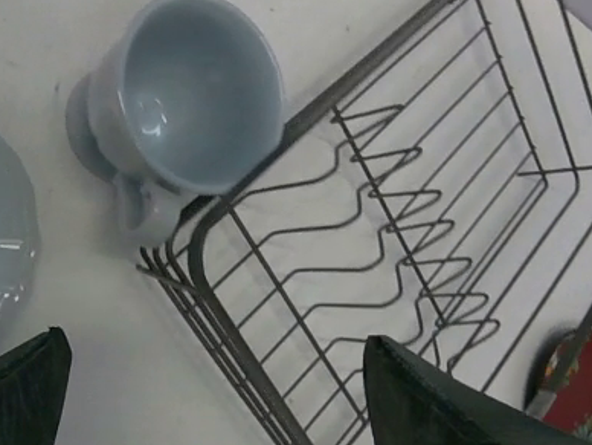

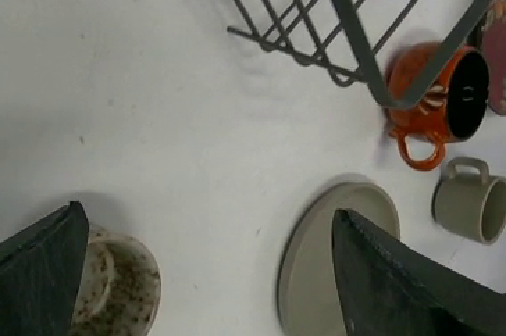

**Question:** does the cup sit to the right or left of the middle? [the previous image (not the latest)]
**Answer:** Left

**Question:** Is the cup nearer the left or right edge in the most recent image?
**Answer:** Right

